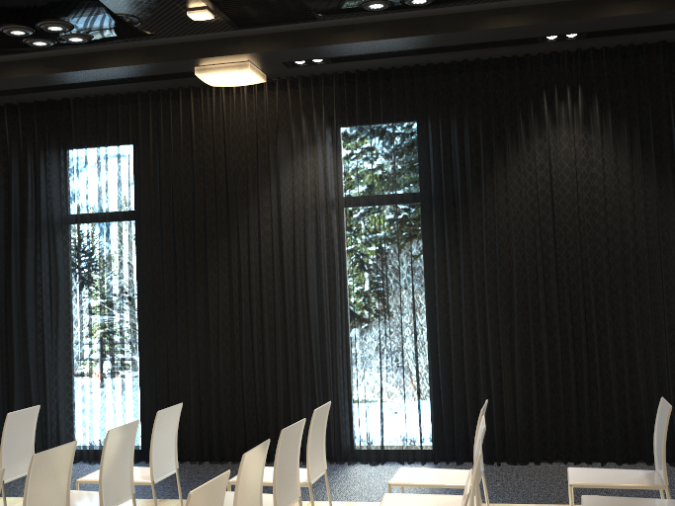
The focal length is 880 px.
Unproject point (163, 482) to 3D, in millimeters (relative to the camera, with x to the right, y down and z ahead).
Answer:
(-1446, 1908, 7297)

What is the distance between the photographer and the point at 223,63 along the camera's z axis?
748 cm

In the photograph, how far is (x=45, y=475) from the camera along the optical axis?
13.3 ft

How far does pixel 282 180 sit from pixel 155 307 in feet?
5.48

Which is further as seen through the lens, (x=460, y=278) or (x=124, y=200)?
(x=124, y=200)

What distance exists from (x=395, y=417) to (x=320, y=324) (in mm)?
1031

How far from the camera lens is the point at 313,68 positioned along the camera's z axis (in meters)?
7.79

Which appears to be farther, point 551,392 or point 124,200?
point 124,200

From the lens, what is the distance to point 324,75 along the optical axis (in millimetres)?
7816

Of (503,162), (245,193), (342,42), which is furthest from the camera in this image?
(245,193)

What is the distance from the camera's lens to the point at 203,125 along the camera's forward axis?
8031mm

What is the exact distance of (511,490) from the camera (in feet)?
21.6

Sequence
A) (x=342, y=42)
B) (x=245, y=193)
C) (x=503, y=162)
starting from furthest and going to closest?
(x=245, y=193), (x=503, y=162), (x=342, y=42)

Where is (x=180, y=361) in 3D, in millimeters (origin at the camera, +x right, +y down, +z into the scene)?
(-1438, 989, 8015)

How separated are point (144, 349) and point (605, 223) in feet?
13.8

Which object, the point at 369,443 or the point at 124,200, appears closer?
the point at 369,443

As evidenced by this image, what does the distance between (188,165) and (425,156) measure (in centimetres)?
220

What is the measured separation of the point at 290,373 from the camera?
7780mm

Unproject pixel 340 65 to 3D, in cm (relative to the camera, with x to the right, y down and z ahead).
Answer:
(3, -166, 773)

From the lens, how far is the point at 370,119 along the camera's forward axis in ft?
25.3

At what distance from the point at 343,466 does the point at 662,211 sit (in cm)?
345

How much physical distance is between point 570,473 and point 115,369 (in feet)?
15.1

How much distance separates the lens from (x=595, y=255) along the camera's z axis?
24.2 ft
